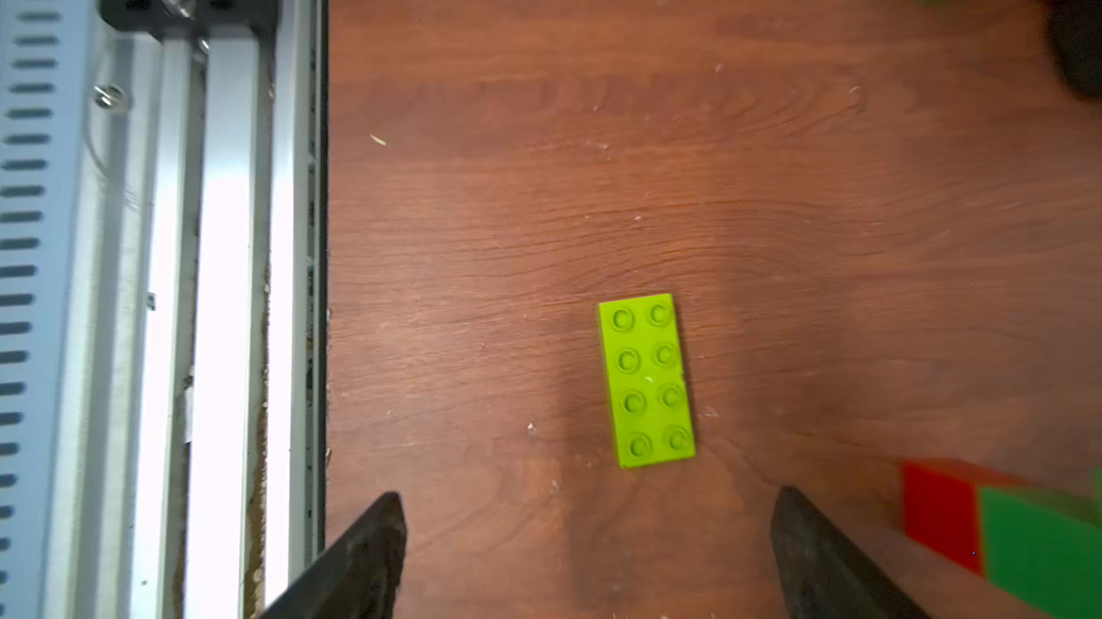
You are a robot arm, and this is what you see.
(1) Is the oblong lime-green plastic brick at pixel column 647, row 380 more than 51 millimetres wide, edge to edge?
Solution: No
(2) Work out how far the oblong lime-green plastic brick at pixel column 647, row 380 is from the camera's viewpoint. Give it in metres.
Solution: 0.19 metres
